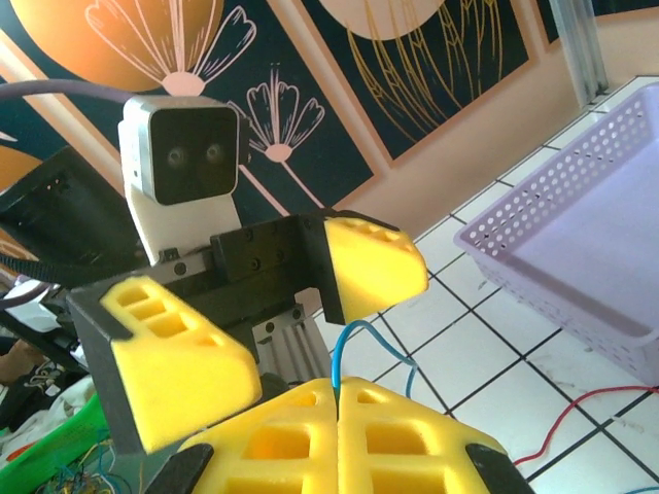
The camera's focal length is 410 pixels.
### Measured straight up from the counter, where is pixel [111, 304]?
approximately 366 millimetres

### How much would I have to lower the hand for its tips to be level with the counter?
approximately 332 millimetres

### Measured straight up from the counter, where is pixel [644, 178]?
approximately 0 millimetres

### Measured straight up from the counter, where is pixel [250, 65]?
approximately 374 millimetres

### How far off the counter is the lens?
approximately 401 millimetres

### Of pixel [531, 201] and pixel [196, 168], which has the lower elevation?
pixel [531, 201]

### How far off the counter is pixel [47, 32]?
approximately 550 millimetres

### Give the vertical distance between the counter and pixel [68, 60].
approximately 514 millimetres

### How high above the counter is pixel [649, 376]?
approximately 22 millimetres

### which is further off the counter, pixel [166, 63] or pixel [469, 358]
pixel [166, 63]

